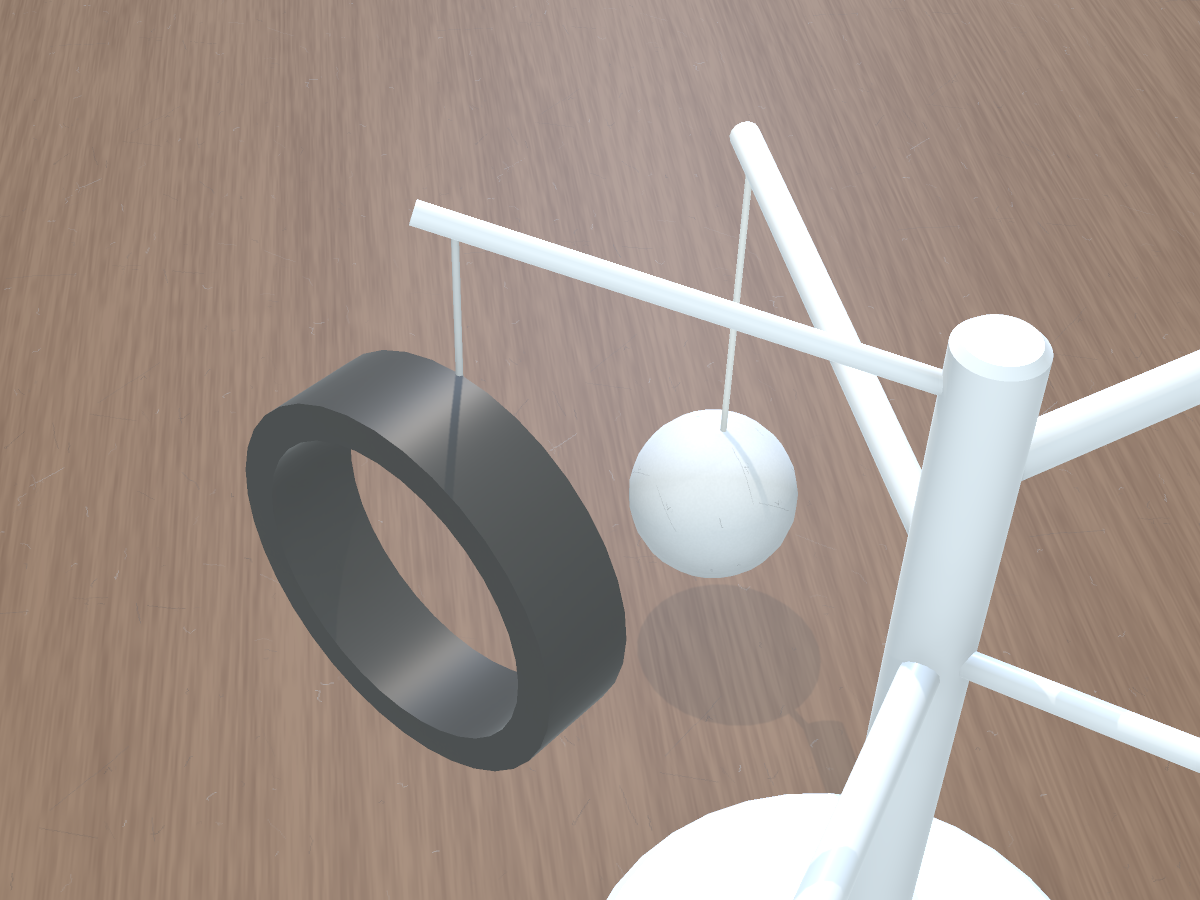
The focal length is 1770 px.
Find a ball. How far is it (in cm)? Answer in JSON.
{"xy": [713, 494], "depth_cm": 56.8}
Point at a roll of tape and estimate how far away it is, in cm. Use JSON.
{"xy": [490, 519], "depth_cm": 34.6}
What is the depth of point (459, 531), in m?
0.349
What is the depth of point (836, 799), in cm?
56.7
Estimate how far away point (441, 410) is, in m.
0.357
